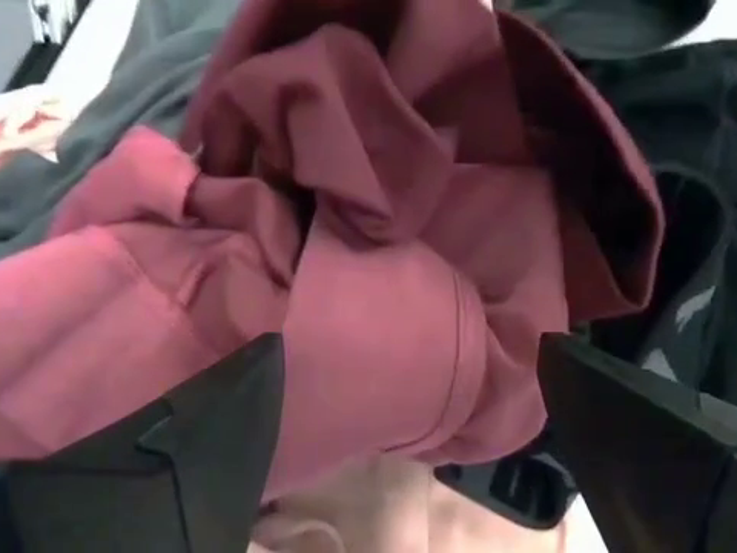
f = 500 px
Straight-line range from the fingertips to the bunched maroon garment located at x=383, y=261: 26 millimetres.
